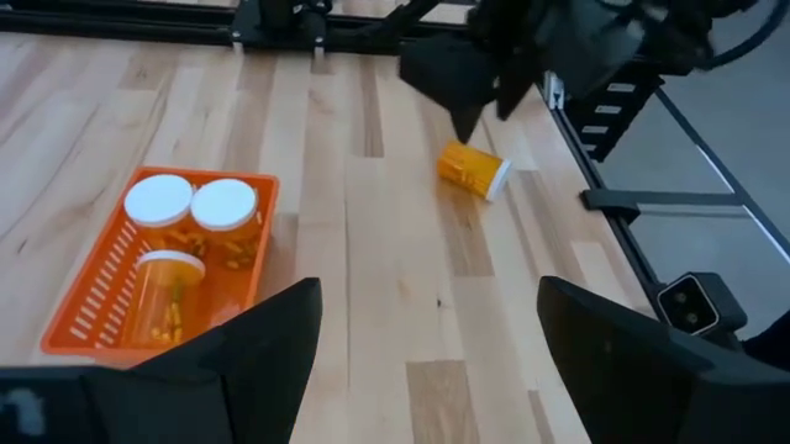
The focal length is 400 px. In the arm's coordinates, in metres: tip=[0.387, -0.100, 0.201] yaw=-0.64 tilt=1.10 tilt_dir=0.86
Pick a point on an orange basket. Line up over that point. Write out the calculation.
Orange basket: pixel (87, 326)
Where the gripper would land: below the picture
Gap right in the picture ≈ -0.189 m
Gap up in the picture ≈ 0.064 m
Picture right, in the arm's axes = (cos(yaw), sin(yaw)) = (cos(-0.64), sin(-0.64)) = (0.802, -0.597)
Picture up, in the arm's axes = (-sin(yaw), cos(yaw)) = (0.597, 0.802)
Move = gap right × picture right + gap up × picture up = -0.189 × (0.802, -0.597) + 0.064 × (0.597, 0.802) = (-0.113, 0.164) m
Target = tip + move = (0.387, -0.100) + (-0.113, 0.164) = (0.274, 0.064) m
Distance to move = √((-0.113)² + 0.164²) = 0.199 m
Already lined up (within 0.02 m)? 0.199 ≥ 0.02, so no
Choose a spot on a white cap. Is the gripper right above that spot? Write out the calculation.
White cap: pixel (157, 199)
Where the gripper would land: below the picture
Gap right in the picture ≈ -0.167 m
Gap up in the picture ≈ 0.147 m
Picture right, in the arm's axes = (cos(yaw), sin(yaw)) = (cos(-0.64), sin(-0.64)) = (0.802, -0.597)
Picture up, in the arm's axes = (-sin(yaw), cos(yaw)) = (0.597, 0.802)
Move = gap right × picture right + gap up × picture up = -0.167 × (0.802, -0.597) + 0.147 × (0.597, 0.802) = (-0.046, 0.218) m
Target = tip + move = (0.387, -0.100) + (-0.046, 0.218) = (0.341, 0.118) m
Distance to move = √((-0.046)² + 0.218²) = 0.223 m
Lined up (within 0.02 m)? 0.223 ≥ 0.02, so no
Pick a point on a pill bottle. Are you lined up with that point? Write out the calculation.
Pill bottle: pixel (166, 307)
Where the gripper would land: below the picture
Gap right in the picture ≈ -0.153 m
Gap up in the picture ≈ 0.090 m
Picture right, in the arm's axes = (cos(yaw), sin(yaw)) = (cos(-0.64), sin(-0.64)) = (0.802, -0.597)
Picture up, in the arm's axes = (-sin(yaw), cos(yaw)) = (0.597, 0.802)
Move = gap right × picture right + gap up × picture up = -0.153 × (0.802, -0.597) + 0.090 × (0.597, 0.802) = (-0.069, 0.164) m
Target = tip + move = (0.387, -0.100) + (-0.069, 0.164) = (0.318, 0.064) m
Distance to move = √((-0.069)² + 0.164²) = 0.178 m
Lined up (within 0.02 m)? 0.178 ≥ 0.02, so no
